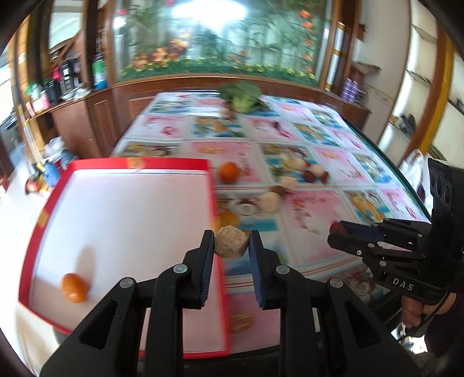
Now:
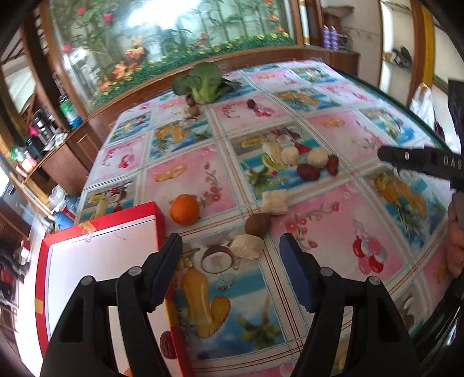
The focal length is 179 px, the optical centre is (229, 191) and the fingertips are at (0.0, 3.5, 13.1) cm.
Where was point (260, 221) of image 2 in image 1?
[280, 190]
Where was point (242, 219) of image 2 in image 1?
[264, 190]
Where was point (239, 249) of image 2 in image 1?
[270, 200]
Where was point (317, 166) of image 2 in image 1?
[316, 175]
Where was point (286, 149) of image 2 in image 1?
[297, 160]
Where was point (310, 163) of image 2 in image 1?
[312, 172]
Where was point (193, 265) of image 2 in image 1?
[228, 207]
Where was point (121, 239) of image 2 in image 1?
[165, 181]
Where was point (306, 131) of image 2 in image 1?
[311, 154]
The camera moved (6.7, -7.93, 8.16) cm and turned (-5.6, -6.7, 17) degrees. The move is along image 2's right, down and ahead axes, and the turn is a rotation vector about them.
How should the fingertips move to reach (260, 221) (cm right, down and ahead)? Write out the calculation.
Same point in image 1: (280, 190)
Lens distortion: small
Corrected for the turn = (280, 190) rotated by (5.6, 6.7, -17) degrees = (298, 153)
Shift in y = 153 - 221 = -68 px
Pixels from centre = 153 - 191 = -38 px
Depth = (focal length × move down - pixels from centre × move ahead) / shift = (179 × (-7.93) - (-38) × 8.16) / (-68) = (-1419.47 - (-310.08)) / (-68) = -1109.39 / (-68) = 16.3 cm
Right of the camera = (x - centre x) × depth / focal length = (260 - 229) × 16.3 / 179 = 2.8 cm
Down from the camera = (y - centre y) × depth / focal length = (221 - 191) × 16.3 / 179 = 2.7 cm
Offset = (right, down, depth) - fingertips = (2.8, 2.7, 16.3) - (0.0, 3.5, 13.1) = (2.8, -0.8, 3.2) cm
Between the fingers? no
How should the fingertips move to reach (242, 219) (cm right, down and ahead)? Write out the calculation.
Same point in image 1: (264, 190)
Lens distortion: small
Corrected for the turn = (264, 190) rotated by (5.6, 6.7, -17) degrees = (282, 159)
Shift in y = 159 - 219 = -60 px
Pixels from centre = 159 - 191 = -32 px
Depth = (focal length × move down - pixels from centre × move ahead) / shift = (179 × (-7.93) - (-32) × 8.16) / (-60) = (-1419.47 - (-261.12)) / (-60) = -1158.35 / (-60) = 19.3 cm
Right of the camera = (x - centre x) × depth / focal length = (242 - 229) × 19.3 / 179 = 1.4 cm
Down from the camera = (y - centre y) × depth / focal length = (219 - 191) × 19.3 / 179 = 3.0 cm
Offset = (right, down, depth) - fingertips = (1.4, 3.0, 19.3) - (0.0, 3.5, 13.1) = (1.4, -0.5, 6.2) cm
Between the fingers? no
